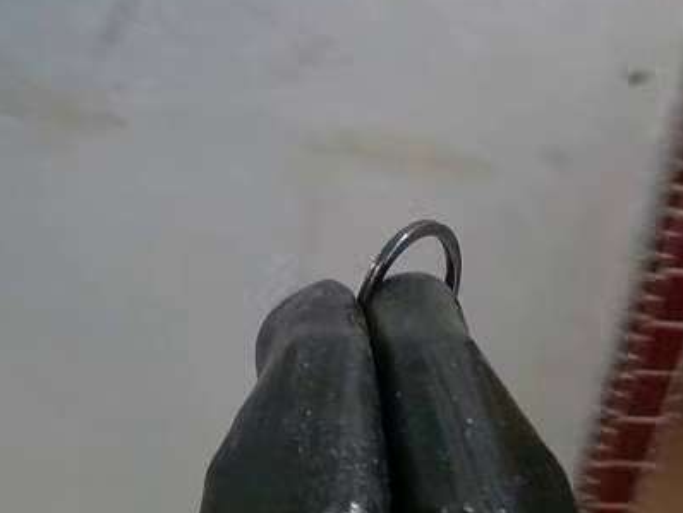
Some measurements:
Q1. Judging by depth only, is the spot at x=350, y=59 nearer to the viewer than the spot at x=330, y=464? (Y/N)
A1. N

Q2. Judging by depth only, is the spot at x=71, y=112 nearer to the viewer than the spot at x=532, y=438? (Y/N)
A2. N

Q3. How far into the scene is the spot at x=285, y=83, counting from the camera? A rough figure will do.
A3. ~617 mm

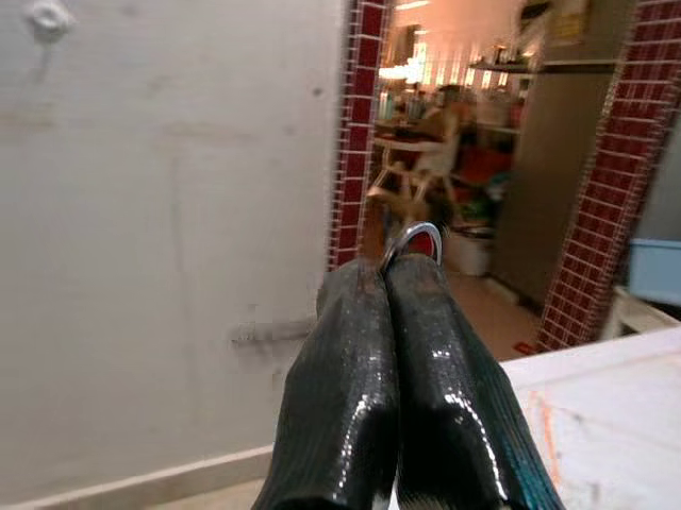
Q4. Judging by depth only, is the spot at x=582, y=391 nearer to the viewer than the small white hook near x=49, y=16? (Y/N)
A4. Y

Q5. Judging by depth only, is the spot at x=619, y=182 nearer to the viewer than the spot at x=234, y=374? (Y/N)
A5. N

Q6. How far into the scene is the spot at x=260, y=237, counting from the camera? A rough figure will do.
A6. ~904 mm

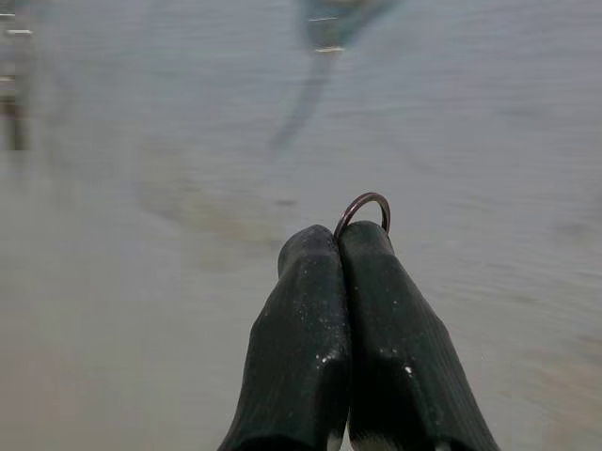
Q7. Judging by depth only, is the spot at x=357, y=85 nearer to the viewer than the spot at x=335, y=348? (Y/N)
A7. N

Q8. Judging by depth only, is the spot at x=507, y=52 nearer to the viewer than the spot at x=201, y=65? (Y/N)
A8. Y

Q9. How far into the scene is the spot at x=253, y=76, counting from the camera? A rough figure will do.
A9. ~201 mm

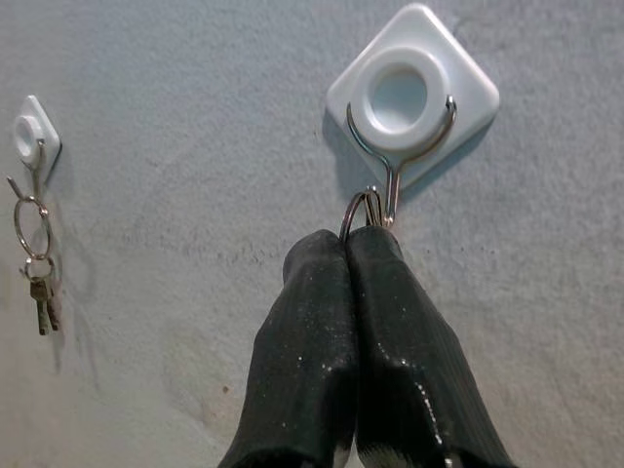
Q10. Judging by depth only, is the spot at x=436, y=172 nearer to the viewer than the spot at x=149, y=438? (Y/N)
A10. Y

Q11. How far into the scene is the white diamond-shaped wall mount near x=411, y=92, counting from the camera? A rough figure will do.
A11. ~114 mm

